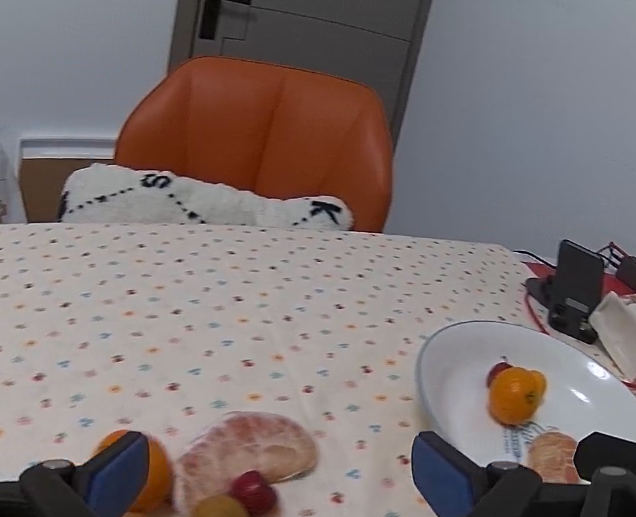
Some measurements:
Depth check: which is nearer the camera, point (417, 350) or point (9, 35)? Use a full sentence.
For point (417, 350) versus point (9, 35), closer to the camera is point (417, 350).
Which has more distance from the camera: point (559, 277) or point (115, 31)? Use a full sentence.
Given point (115, 31) and point (559, 277), the farther one from the lens is point (115, 31).
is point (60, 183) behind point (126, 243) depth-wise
Yes
